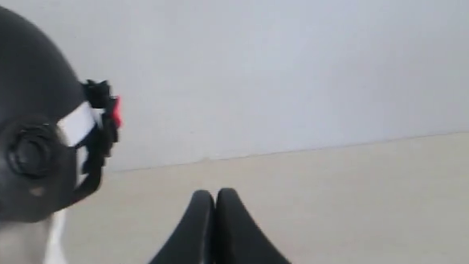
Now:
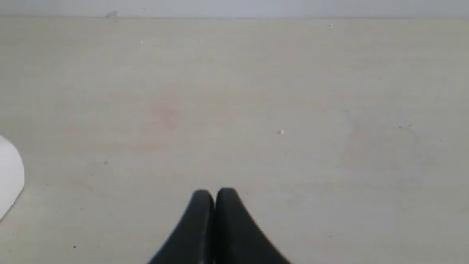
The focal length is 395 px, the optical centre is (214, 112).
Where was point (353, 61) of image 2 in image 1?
[446, 190]
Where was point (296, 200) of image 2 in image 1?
out of view
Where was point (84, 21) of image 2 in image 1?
[183, 171]
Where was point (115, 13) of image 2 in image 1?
[208, 160]
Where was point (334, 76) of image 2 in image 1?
[429, 210]
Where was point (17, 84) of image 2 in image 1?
[138, 248]
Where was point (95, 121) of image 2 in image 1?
out of view
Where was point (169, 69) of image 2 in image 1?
[266, 217]
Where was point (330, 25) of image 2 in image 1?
[413, 147]
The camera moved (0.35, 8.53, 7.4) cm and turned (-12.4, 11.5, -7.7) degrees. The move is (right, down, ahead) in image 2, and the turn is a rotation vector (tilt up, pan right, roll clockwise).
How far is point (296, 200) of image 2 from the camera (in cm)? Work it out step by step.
Match in image 1: out of view, so can't triangulate
Depth ≈ 35.2 cm
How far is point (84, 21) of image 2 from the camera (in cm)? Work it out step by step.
Match in image 1: (183, 171)
Lens distortion: small
Corrected for the turn = (183, 171) rotated by (12.4, -11.5, 7.7) degrees = (99, 75)
Disparity in y = 75 - 21 = 54 px
Pixels from centre = 75 - 112 = -37 px
Depth = (focal length · move down - pixels from centre · move ahead) / disparity = (395 · 8.53 - (-37) · 7.4) / 54 = (3369.35 - (-273.8)) / 54 = 3643.15 / 54 = 67.5 cm
